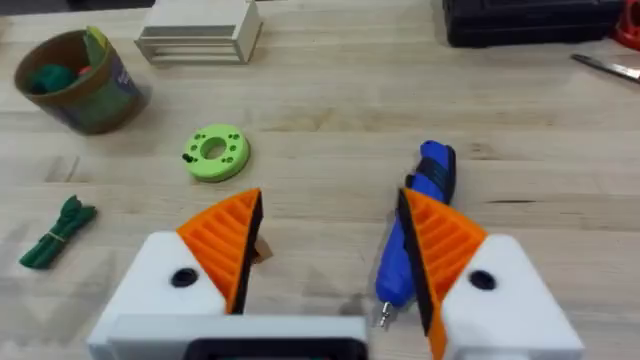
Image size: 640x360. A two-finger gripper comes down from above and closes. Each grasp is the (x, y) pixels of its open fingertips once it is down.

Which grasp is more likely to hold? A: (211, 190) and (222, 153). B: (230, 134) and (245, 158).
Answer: A

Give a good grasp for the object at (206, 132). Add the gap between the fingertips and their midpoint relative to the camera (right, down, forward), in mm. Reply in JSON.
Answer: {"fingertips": [[219, 152], [247, 174]], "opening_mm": 60, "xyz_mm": [-125, -16, 506]}

